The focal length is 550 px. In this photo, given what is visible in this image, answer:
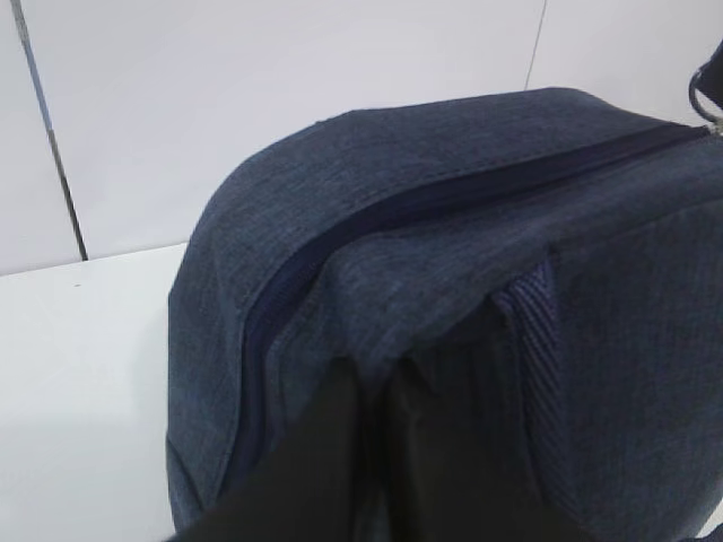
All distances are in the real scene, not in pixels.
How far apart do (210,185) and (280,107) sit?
78 millimetres

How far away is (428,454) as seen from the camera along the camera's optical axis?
7.9 cm

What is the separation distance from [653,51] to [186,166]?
44.1 cm

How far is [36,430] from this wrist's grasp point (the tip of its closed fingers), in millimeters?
228

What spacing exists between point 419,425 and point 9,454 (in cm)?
25.8

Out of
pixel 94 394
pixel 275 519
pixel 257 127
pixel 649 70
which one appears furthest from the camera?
pixel 649 70

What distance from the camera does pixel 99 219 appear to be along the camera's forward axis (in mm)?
400

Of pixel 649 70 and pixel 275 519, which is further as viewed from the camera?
pixel 649 70

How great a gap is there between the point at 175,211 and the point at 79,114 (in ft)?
0.296

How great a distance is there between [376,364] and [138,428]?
22.4cm

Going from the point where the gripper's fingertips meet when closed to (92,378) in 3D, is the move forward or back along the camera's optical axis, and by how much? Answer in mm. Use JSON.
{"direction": "forward", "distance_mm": 182}

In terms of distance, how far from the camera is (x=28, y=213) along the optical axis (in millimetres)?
380

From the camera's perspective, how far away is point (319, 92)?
1.359 feet

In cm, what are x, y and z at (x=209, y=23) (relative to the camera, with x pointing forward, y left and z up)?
(35.8, 9.7, 14.7)

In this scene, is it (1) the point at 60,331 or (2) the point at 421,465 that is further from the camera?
(1) the point at 60,331

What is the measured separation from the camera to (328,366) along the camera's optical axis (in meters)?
0.108

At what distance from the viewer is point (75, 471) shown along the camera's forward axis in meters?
0.256

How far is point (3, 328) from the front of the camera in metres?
0.332

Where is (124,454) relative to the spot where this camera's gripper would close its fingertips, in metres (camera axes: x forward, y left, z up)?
(0.144, 0.114, -0.063)

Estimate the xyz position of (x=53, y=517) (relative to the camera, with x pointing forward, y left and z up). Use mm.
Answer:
(237, 130, -112)

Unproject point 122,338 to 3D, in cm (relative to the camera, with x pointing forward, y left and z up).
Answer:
(32.9, 14.1, -5.0)

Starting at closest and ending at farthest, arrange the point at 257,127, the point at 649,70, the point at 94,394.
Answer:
the point at 94,394, the point at 257,127, the point at 649,70

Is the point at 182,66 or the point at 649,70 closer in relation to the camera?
the point at 182,66

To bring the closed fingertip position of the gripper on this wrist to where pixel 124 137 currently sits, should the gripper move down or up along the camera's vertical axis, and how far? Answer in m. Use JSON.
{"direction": "up", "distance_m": 0.110}

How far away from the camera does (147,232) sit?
415 mm

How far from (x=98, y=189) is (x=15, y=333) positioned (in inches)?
4.38

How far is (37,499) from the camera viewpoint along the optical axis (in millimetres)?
243
